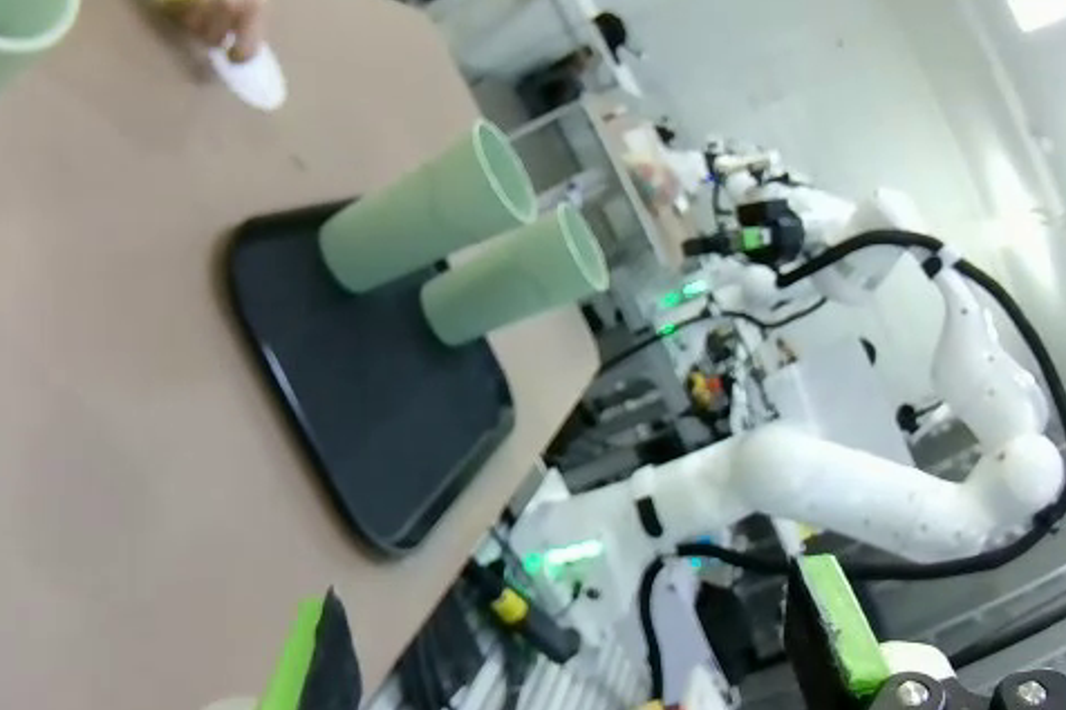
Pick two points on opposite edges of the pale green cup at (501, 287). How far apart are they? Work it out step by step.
Real span ≈ 17.6 cm
Edge pixels: (429, 324), (597, 240)
Span in pixels = √((597 - 429)² + (324 - 240)²) = 188 px
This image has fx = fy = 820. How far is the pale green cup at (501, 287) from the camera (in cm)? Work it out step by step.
Distance = focal length · real span / span in pixels = 820 · 17.6 / 188 = 76.8 cm
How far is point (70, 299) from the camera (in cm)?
39.3
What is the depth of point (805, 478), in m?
0.916
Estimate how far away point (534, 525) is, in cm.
108.4
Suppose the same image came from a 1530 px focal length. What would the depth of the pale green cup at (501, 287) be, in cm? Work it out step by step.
Distance = focal length · real span / span in pixels = 1530 · 17.6 / 188 = 143.2 cm
